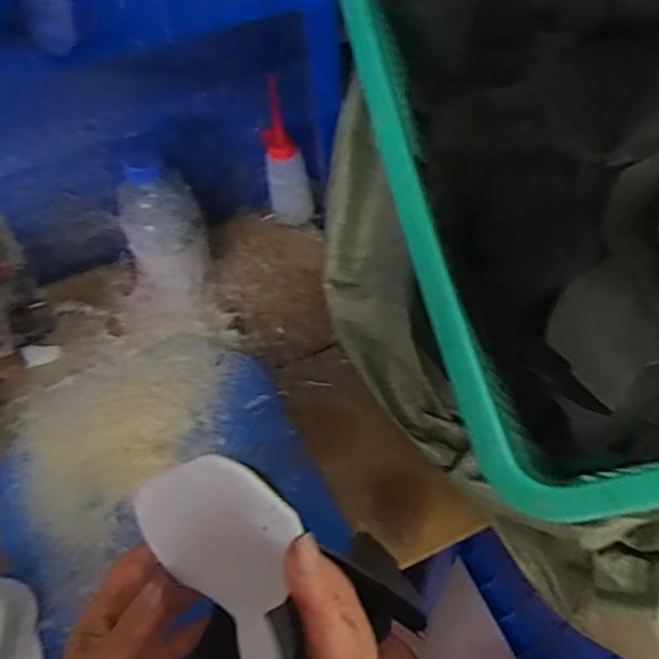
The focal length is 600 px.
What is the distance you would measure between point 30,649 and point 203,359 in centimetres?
30.3

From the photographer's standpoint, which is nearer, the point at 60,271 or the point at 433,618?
the point at 60,271

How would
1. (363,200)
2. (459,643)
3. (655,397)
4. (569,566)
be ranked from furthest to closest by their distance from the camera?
(459,643)
(363,200)
(569,566)
(655,397)

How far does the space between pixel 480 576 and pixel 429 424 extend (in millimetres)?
638

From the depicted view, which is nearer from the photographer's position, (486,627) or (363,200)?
(363,200)

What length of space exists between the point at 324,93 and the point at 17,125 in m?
0.29

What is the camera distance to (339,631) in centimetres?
31.5

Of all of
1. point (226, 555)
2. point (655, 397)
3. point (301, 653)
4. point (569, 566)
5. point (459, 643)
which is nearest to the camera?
point (301, 653)

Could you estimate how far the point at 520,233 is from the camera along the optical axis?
46.5 cm

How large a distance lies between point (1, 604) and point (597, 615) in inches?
19.12

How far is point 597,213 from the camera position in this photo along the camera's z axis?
1.415 feet

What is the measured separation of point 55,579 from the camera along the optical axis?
551mm

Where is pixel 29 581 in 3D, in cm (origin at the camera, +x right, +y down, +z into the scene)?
(-27.2, 22.8, 54.5)

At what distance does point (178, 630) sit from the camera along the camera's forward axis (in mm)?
440

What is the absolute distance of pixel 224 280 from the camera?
0.73 meters

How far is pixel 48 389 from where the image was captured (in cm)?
66.9

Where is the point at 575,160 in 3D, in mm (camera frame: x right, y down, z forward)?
(184, -127, 452)

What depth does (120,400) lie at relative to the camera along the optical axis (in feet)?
2.11

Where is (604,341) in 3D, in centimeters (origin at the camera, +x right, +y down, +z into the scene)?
(18.8, 0.8, 41.1)

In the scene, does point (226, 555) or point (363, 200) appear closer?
point (226, 555)

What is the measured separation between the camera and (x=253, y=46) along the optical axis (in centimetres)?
66.9

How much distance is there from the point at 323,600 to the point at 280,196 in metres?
0.55

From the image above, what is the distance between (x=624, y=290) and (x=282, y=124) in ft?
1.39
